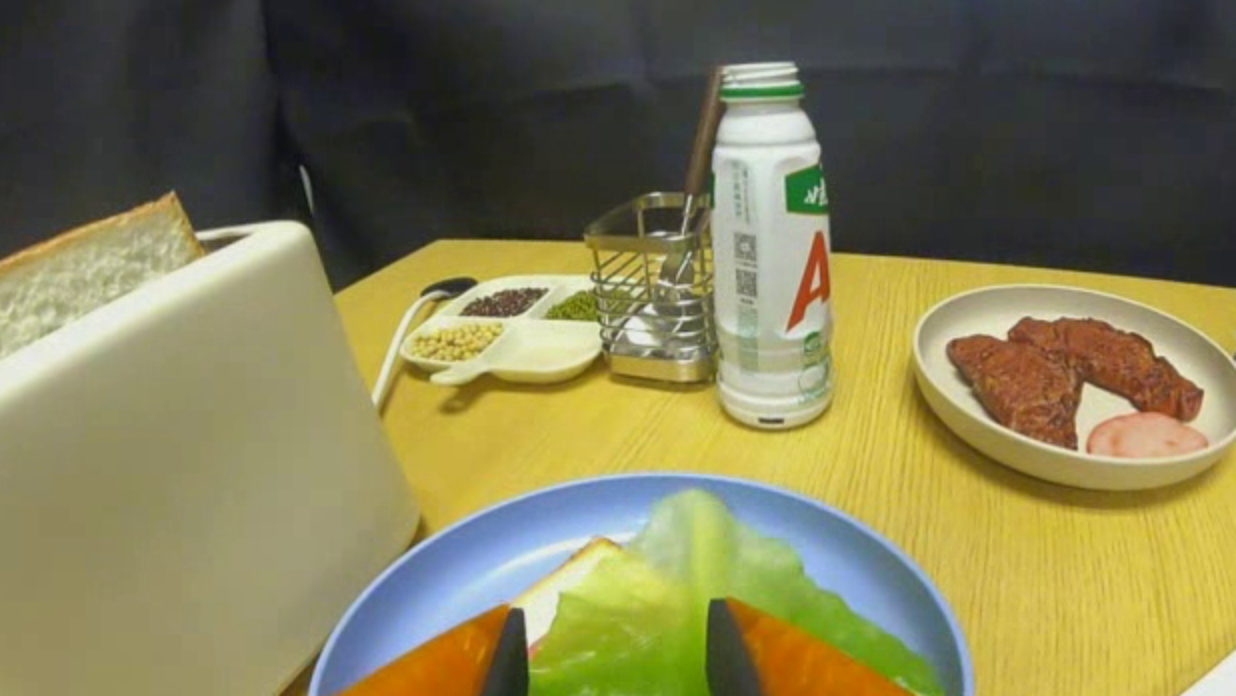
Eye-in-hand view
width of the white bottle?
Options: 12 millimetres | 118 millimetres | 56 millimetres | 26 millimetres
56 millimetres
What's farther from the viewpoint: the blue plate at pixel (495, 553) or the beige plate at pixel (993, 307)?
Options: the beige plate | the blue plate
the beige plate
